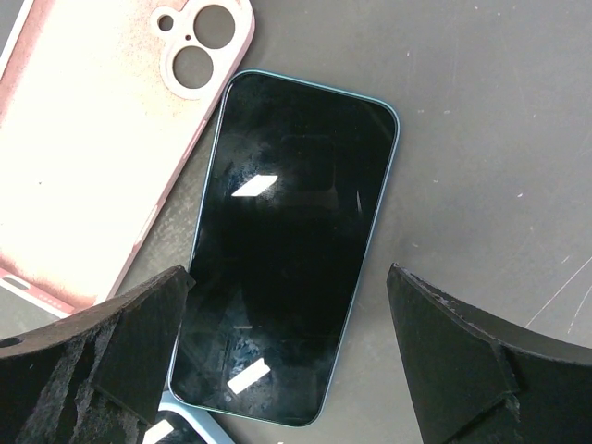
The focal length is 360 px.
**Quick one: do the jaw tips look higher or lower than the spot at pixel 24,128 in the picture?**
lower

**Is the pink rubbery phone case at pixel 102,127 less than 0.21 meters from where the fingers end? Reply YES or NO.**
YES

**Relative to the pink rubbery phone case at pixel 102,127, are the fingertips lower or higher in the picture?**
lower

